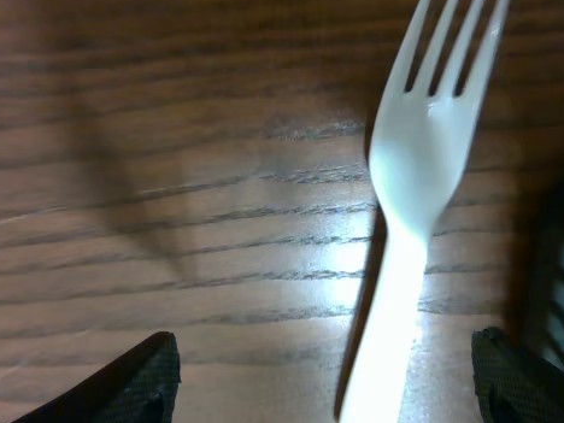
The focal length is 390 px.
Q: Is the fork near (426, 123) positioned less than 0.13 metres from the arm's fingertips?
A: yes
